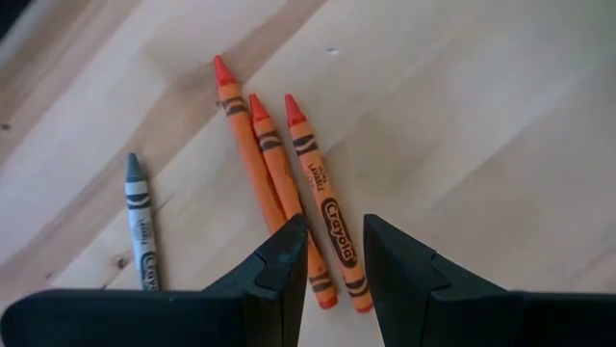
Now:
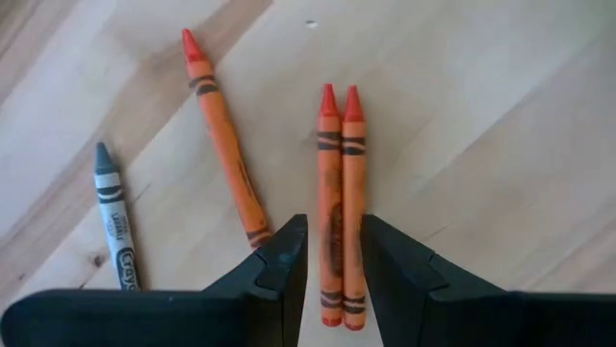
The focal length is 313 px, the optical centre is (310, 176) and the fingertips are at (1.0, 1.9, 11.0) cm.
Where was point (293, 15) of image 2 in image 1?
[315, 43]
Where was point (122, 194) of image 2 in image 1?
[149, 201]
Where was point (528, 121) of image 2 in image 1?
[532, 148]
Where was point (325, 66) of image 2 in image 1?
[344, 91]
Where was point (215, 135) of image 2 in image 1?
[243, 150]
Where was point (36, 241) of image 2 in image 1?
[65, 242]
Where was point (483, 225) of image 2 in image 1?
[490, 242]
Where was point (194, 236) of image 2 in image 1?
[216, 242]
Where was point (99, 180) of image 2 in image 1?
[128, 188]
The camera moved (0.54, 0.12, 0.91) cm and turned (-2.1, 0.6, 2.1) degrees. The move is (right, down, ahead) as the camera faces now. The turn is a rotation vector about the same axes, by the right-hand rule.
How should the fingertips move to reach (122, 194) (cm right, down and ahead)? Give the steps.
In image 1: (149, 201)
Lens distortion: small
Without the rotation = (149, 201) rotated by (2.1, -0.6, -2.1) degrees = (146, 196)
Disparity in x = 146 - 122 = 24 px
Pixels from centre = 146 - 310 = -164 px
Depth = (focal length × move right - pixels from centre × move ahead) / disparity = (313 × 0.54 - (-164) × 0.91) / 24 = (169.02 - (-149.24)) / 24 = 318.26 / 24 = 13.3 cm
Right of the camera = (x - centre x) × depth / focal length = (122 - 310) × 13.3 / 313 = -8.0 cm
Down from the camera = (y - centre y) × depth / focal length = (194 - 176) × 13.3 / 313 = 0.8 cm
Offset = (right, down, depth) - fingertips = (-8.0, 0.8, 13.3) - (1.0, 1.9, 11.0) = (-9.0, -1.1, 2.3) cm
Would the fingertips close on that exact spot? no
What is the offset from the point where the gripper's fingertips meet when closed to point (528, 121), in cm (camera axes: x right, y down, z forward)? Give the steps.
In image 1: (532, 148)
Lens distortion: small
Without the rotation = (532, 148) rotated by (2.1, -0.6, -2.1) degrees = (527, 129)
Disparity in y = 129 - 121 = 8 px, too small to triangulate
Depth by eye ≈ 10.7 cm
Right of the camera = (x - centre x) × depth / focal length = (528 - 310) × 10.7 / 313 = 7.5 cm
Down from the camera = (y - centre y) × depth / focal length = (121 - 176) × 10.7 / 313 = -1.9 cm
Offset = (right, down, depth) - fingertips = (7.5, -1.9, 10.7) - (1.0, 1.9, 11.0) = (6.5, -3.8, -0.3) cm
Would the fingertips close on that exact spot? no
